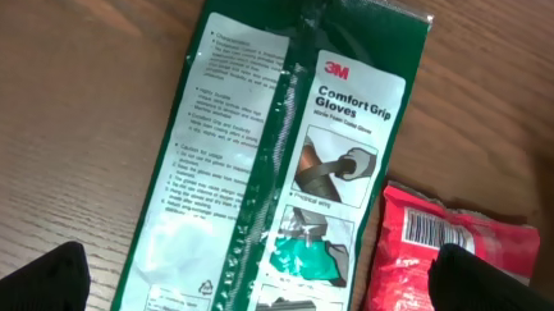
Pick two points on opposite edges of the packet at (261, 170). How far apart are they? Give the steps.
Real size ≈ 13.1 cm
Opposite edges: (163, 142), (371, 202)
Apparent size = √((371 − 163)² + (202 − 142)²) = 216 px
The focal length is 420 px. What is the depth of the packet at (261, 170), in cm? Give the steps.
Depth = focal length × real size / apparent size = 420 × 13.1 / 216 = 25.5 cm
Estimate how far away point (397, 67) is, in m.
0.262
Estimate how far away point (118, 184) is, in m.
0.239
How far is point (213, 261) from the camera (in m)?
0.235
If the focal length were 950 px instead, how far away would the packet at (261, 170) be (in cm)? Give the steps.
Depth = focal length × real size / apparent size = 950 × 13.1 / 216 = 57.6 cm
